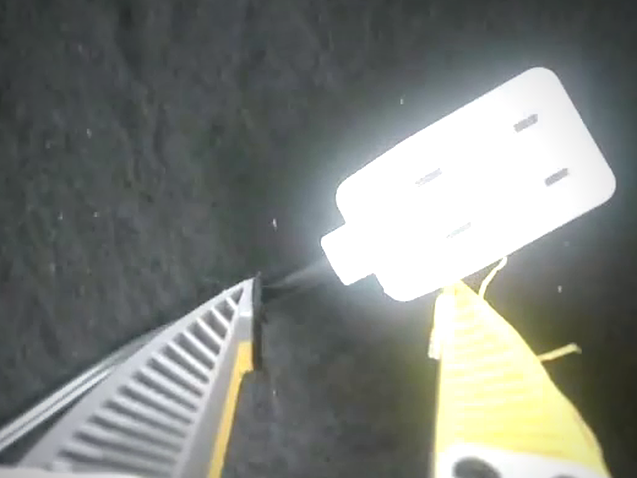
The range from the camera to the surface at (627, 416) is 5.5 inches.
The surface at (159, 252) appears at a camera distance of 5.4 inches.
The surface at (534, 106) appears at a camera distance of 4.7 inches.
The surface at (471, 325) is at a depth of 4.4 inches.
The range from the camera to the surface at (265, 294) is 5.4 inches.
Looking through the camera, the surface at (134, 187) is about 5.4 inches away.
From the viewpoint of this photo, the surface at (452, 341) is 4.2 inches away.
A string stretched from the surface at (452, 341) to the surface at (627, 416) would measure 2.5 inches.
